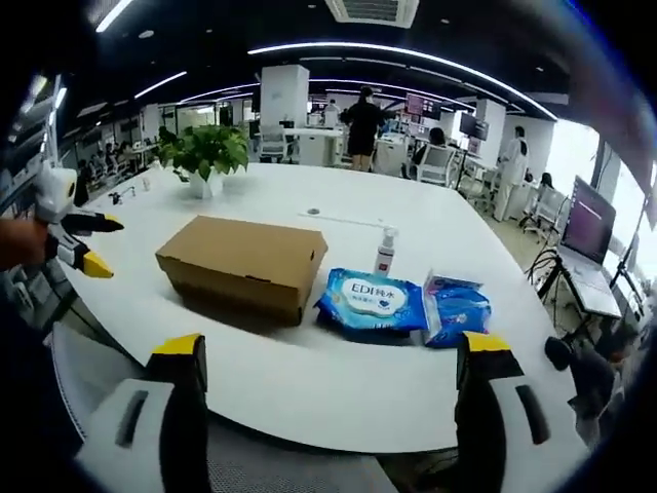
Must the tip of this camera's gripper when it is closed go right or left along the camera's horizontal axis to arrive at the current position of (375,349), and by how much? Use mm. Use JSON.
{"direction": "right", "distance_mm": 60}

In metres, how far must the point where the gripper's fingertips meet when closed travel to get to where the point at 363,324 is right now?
0.199

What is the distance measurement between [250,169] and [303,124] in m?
4.877

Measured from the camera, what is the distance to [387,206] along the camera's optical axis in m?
0.766

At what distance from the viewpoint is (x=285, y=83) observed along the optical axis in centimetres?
433.3

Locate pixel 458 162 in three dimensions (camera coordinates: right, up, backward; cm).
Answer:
(224.9, 139.2, -310.6)

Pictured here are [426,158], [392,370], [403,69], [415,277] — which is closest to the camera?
[392,370]

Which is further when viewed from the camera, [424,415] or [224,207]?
[224,207]

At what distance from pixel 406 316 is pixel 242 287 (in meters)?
0.258

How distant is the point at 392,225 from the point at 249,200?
0.504m

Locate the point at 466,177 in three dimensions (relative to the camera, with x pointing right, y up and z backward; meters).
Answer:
(2.628, 1.254, -3.409)

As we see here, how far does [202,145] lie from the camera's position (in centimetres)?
60.3

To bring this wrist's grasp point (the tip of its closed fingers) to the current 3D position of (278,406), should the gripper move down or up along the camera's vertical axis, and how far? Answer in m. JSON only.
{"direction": "down", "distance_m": 0.158}

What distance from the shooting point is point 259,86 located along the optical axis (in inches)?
180.60

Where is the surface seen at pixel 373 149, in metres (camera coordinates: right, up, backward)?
(0.600, 1.278, -2.734)

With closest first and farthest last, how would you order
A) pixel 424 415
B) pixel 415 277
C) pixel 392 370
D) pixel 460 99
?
pixel 424 415, pixel 392 370, pixel 415 277, pixel 460 99

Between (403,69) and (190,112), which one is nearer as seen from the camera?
(403,69)

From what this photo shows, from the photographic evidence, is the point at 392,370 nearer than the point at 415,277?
Yes

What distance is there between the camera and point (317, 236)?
395 millimetres

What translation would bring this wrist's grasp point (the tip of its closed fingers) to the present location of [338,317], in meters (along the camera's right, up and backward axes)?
(0.002, -0.060, -0.190)

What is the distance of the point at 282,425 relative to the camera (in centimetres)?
19.4

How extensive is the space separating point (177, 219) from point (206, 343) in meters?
0.520

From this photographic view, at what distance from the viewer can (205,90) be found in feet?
14.639

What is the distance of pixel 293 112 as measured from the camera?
4.704 m

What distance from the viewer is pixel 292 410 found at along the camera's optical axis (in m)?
0.214

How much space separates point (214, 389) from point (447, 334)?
14.27 inches

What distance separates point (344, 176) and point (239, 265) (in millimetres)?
855
